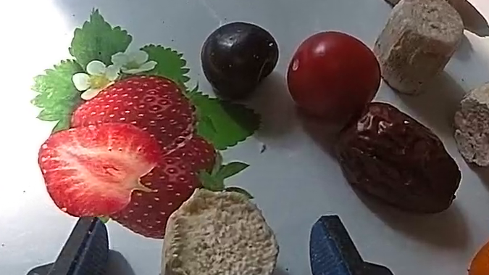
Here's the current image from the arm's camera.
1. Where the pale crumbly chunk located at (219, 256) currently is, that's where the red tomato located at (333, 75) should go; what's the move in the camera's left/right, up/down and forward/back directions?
37 mm to the left; 46 mm down; 35 mm back
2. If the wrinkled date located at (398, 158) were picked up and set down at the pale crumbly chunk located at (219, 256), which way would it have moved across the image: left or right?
left
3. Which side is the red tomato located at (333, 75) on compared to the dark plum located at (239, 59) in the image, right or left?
right
